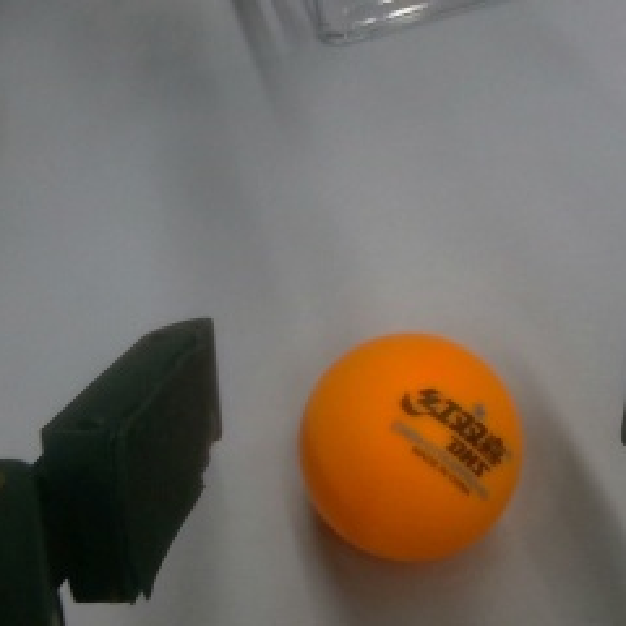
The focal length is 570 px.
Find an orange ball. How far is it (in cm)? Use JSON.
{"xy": [410, 426], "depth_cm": 8.2}
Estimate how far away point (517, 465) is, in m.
0.09
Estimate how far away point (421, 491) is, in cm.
8.3
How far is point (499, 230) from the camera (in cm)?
15.4
